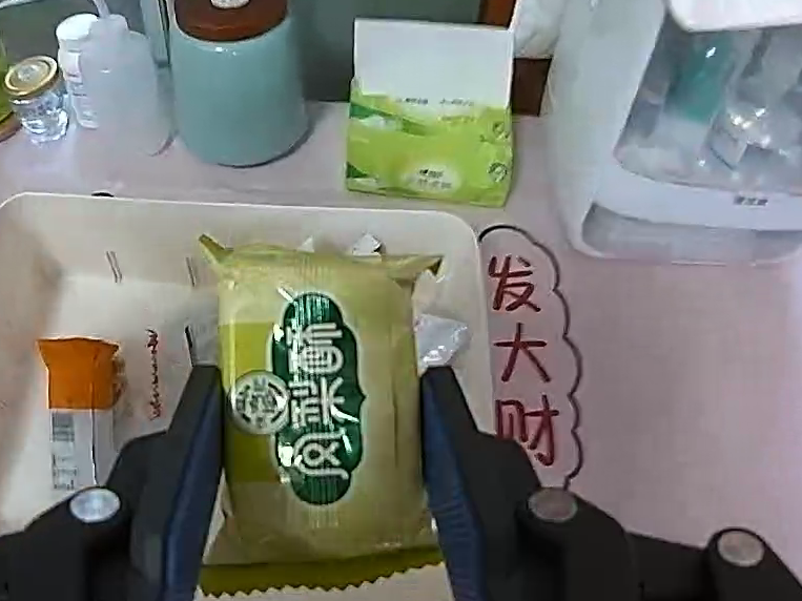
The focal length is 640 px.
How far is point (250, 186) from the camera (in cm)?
52.1
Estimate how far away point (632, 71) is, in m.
0.338
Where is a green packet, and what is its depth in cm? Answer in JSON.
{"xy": [414, 149], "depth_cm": 47.2}
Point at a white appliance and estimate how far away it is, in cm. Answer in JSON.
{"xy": [718, 102], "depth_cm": 36.4}
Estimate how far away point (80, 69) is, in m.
0.485
